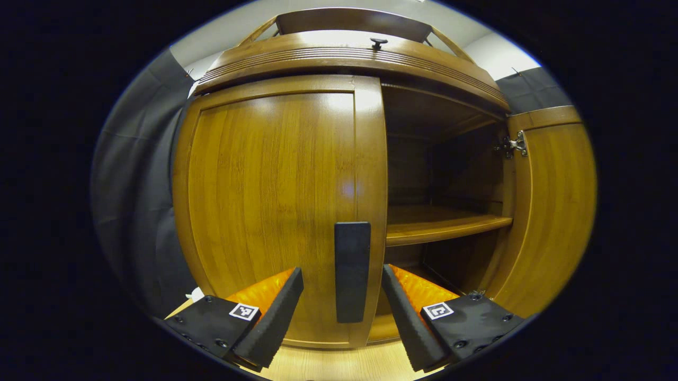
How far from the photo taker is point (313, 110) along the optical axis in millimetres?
158

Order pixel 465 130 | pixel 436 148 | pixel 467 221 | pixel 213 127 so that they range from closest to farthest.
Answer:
pixel 213 127 < pixel 467 221 < pixel 465 130 < pixel 436 148

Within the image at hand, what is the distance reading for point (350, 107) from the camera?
16.1 cm

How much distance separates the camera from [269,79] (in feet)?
0.485

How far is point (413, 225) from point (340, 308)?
0.168 m

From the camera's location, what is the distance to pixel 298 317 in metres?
0.179

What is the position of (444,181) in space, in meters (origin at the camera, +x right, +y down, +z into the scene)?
(0.304, -0.042, 0.422)

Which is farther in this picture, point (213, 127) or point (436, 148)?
point (436, 148)

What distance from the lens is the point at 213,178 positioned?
0.156 meters

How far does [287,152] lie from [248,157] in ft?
0.144

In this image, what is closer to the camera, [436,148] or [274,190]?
[274,190]

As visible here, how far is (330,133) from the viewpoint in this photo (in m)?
0.163

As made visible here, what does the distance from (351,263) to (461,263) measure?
0.358m

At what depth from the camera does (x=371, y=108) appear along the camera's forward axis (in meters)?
0.162

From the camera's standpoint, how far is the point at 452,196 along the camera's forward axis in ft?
1.256

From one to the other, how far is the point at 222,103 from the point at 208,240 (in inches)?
7.74

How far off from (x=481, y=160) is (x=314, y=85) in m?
0.347

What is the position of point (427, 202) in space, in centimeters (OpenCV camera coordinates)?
(28.9, 3.1, 49.6)

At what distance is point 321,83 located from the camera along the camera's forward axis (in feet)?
0.501

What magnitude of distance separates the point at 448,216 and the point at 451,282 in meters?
0.266

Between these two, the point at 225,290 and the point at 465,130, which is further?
the point at 465,130

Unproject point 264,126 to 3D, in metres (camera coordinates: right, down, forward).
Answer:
(-0.079, -0.081, 0.155)

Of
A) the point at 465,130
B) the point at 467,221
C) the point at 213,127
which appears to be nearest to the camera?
the point at 213,127
